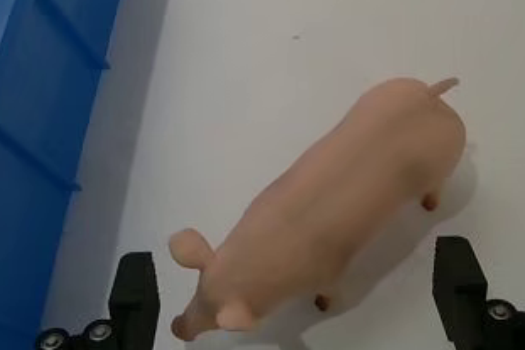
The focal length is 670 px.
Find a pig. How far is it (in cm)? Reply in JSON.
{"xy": [392, 151], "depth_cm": 17.5}
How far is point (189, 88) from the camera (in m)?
0.242
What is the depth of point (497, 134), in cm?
21.7
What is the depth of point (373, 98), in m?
0.182
